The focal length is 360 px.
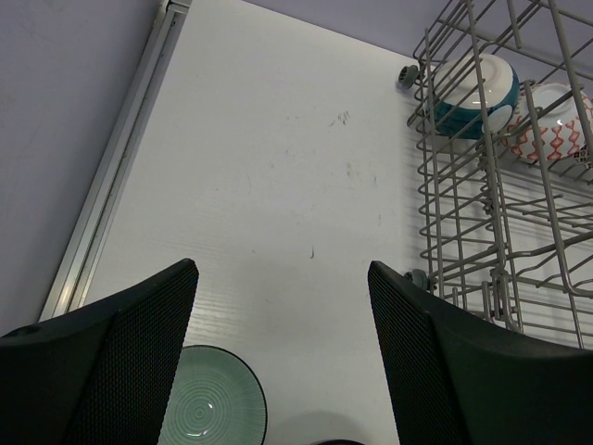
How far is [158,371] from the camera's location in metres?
0.111

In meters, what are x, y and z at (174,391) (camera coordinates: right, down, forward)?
(-0.101, 0.140, 0.302)

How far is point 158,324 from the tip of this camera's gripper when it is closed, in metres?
0.055

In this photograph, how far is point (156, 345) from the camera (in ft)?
0.353

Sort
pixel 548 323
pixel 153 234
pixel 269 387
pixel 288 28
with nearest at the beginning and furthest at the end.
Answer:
pixel 269 387, pixel 153 234, pixel 548 323, pixel 288 28

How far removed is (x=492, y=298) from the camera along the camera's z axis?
12.39 inches

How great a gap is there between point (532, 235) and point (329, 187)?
1.014ft

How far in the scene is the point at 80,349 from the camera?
2.79 inches

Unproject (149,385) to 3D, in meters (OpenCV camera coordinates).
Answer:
(-0.042, 0.046, 0.104)

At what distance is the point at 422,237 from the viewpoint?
476mm

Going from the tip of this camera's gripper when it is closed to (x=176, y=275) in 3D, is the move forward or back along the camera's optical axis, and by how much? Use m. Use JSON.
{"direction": "back", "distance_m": 0.024}

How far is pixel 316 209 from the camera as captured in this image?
0.450 m

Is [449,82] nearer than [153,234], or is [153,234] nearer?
[153,234]

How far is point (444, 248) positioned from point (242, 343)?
28.2 cm

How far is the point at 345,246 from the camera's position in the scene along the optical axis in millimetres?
441

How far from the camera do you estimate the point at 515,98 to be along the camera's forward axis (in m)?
0.447

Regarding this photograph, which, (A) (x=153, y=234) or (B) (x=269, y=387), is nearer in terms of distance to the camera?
(B) (x=269, y=387)

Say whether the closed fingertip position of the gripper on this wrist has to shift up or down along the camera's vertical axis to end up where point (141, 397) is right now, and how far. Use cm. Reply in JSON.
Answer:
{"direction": "down", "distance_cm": 3.0}

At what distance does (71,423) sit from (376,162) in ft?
1.569

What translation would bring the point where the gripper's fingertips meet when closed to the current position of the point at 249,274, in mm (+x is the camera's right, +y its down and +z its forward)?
(-44, 37, 247)

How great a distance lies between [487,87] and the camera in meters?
0.434

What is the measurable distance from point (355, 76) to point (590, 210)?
42.8 cm

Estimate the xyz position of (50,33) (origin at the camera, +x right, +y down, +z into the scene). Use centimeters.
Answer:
(-19.0, -14.8, 27.8)

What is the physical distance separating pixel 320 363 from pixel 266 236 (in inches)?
5.90

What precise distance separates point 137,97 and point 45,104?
181 millimetres

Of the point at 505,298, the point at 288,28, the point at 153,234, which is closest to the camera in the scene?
the point at 505,298

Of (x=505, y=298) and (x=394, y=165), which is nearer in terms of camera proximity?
(x=505, y=298)
